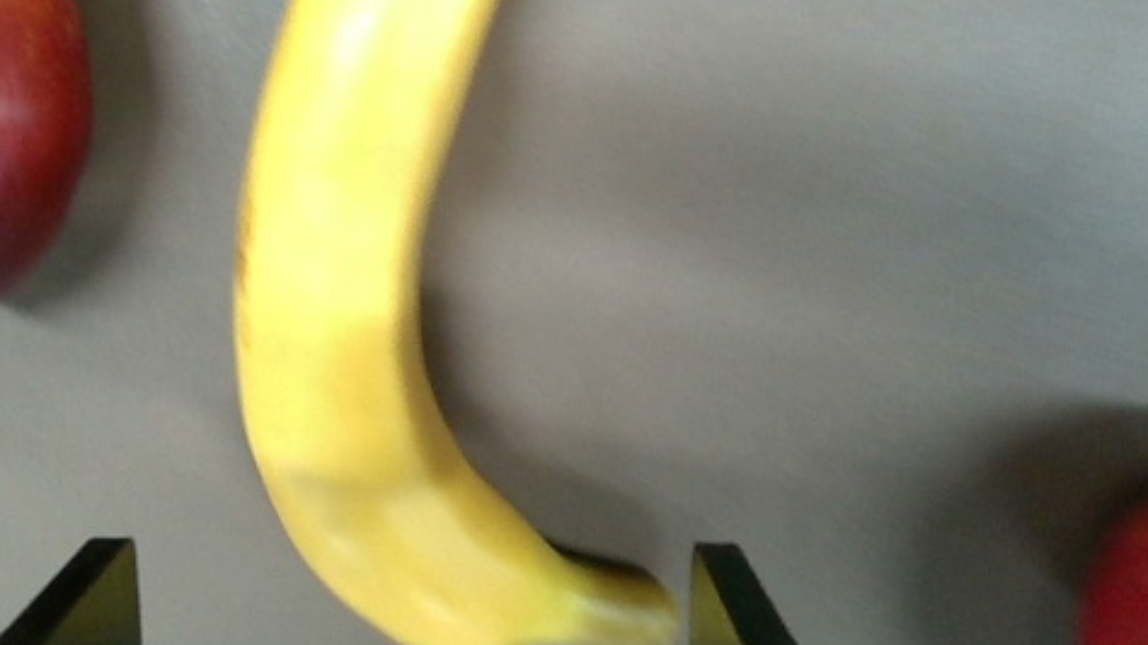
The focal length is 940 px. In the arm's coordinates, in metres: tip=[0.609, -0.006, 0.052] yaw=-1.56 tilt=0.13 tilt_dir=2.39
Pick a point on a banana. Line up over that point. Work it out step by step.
Banana: at (386, 507)
Spot straight below the gripper: (434, 517)
Gap right in the picture ≈ -0.009 m
Gap up in the picture ≈ 0.004 m
Picture right, in the arm's axes = (cos(yaw), sin(yaw)) = (cos(-1.56), sin(-1.56)) = (0.011, -1.000)
Picture up, in the arm's axes = (-sin(yaw), cos(yaw)) = (1.000, 0.011)
Move = gap right × picture right + gap up × picture up = -0.009 × (0.011, -1.000) + 0.004 × (1.000, 0.011) = (0.004, 0.009) m
Target = tip + move = (0.609, -0.006) + (0.004, 0.009) = (0.613, 0.003) m
Length of the move = √(0.004² + 0.009²) = 0.010 m
Lined up to begin with (within 0.02 m)? 0.010 < 0.02, so yes
